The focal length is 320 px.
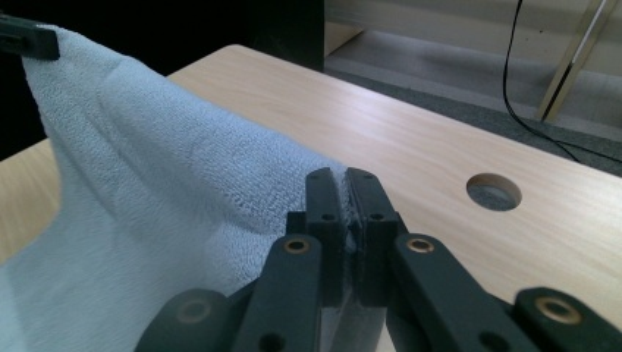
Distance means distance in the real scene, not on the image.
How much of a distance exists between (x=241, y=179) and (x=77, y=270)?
0.760 feet

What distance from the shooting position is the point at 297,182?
0.138 m

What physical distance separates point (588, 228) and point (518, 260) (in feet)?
0.242

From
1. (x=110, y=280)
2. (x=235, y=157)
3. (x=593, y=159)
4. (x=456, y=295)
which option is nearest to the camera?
(x=456, y=295)

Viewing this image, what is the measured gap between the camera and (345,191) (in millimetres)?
111

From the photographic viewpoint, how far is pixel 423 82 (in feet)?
5.288

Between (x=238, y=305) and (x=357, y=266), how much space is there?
0.116 ft

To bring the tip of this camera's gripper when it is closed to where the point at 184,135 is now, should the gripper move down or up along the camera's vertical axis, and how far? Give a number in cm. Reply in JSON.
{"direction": "up", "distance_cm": 2.9}

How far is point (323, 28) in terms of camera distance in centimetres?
135.0

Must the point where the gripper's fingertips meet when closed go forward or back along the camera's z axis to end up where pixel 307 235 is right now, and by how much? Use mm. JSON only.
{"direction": "back", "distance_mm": 34}

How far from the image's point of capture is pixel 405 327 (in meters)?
0.067

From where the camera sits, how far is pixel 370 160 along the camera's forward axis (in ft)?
1.198

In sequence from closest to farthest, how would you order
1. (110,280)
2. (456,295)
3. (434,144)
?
(456,295) < (110,280) < (434,144)

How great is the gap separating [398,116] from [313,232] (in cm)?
36.6

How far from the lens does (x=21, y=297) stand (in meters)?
0.280

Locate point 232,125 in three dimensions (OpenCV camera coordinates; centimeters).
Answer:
(-4.3, -2.8, 17.7)

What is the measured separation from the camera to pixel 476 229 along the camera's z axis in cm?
28.8

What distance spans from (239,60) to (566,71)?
48.12 inches

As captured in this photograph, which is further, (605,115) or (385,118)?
(605,115)

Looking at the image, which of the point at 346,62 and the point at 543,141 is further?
the point at 346,62

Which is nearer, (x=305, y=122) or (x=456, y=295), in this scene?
(x=456, y=295)

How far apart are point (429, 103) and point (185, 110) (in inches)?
58.50

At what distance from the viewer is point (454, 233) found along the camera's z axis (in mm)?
288

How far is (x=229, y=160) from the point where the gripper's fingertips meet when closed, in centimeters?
7.3

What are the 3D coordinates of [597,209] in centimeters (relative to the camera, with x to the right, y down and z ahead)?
(25.9, 3.0, 28.6)

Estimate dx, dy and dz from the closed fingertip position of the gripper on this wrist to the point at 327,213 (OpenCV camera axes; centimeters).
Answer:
(-0.4, 0.3, -3.0)

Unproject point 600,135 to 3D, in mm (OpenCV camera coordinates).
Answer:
(1130, -156, 1233)
